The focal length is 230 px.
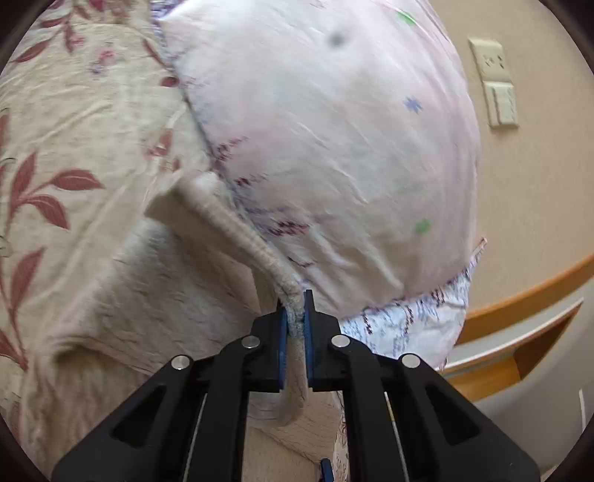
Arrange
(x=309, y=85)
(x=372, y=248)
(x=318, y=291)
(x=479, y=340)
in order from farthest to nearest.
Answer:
(x=479, y=340) > (x=318, y=291) > (x=372, y=248) > (x=309, y=85)

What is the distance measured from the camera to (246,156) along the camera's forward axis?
0.193 meters

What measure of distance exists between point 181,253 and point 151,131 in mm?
101

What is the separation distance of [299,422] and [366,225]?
0.907 ft

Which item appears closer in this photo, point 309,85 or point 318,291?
point 309,85

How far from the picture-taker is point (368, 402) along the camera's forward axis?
0.049m

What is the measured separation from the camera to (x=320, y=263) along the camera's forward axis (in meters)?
0.268

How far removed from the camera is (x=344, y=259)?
0.260 meters

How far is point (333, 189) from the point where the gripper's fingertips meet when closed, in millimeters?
114

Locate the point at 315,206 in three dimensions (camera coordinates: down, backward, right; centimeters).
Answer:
(-3.4, -21.3, 1.8)

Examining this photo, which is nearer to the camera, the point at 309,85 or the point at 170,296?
the point at 170,296

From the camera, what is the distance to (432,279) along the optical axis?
318mm

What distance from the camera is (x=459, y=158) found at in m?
0.193

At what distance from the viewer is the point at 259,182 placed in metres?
0.207

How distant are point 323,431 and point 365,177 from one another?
41.9 centimetres

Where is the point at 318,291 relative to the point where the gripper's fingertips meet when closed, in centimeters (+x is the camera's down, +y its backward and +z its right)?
(3.3, -17.6, 3.1)

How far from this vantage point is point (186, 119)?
0.574 ft

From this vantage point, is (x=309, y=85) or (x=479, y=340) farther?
(x=479, y=340)

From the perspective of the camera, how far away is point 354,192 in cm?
20.1

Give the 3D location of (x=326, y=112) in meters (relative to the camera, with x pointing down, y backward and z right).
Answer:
(-0.106, -0.164, 0.025)

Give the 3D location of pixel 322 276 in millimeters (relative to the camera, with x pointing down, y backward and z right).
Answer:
(42, -284, 33)

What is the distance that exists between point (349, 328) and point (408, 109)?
347 millimetres

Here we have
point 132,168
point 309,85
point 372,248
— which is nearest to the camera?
point 132,168

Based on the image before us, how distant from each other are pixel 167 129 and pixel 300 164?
12.0cm

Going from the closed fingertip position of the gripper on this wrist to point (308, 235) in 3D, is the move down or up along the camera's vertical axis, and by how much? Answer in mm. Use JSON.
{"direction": "up", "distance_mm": 42}

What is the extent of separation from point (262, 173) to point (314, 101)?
3.16 inches

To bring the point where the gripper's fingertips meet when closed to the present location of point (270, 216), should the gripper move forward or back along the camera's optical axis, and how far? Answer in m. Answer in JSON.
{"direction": "forward", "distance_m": 0.104}
